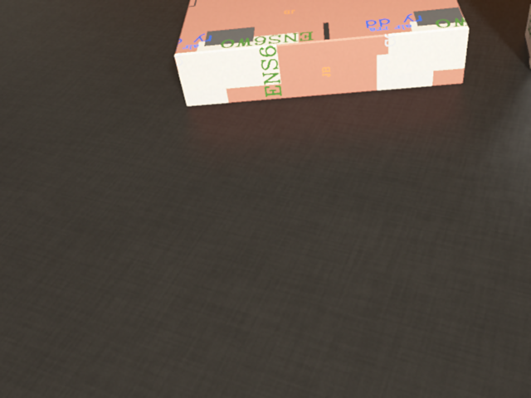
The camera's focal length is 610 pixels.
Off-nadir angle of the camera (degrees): 47 deg
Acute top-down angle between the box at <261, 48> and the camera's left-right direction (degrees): 2 deg
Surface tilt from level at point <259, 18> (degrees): 0 deg
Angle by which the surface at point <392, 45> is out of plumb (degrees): 0 deg
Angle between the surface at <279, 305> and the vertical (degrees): 90 deg
